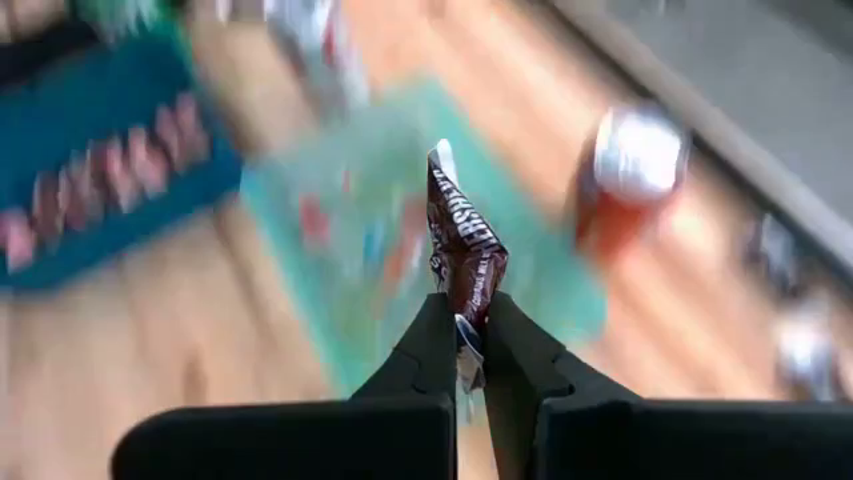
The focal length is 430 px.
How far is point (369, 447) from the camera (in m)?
0.035
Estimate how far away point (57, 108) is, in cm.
43.3
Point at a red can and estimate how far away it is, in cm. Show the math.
Position in the image: (632, 172)
Edge pixels: (584, 162), (668, 202)
Apparent size = sqrt((668 - 584)**2 + (202 - 162)**2) = 93 px
Physical size ~ 5.4 cm
Distance = focal length * physical size / apparent size = 430 * 5.4 / 93 = 25.0 cm
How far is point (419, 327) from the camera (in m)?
0.085
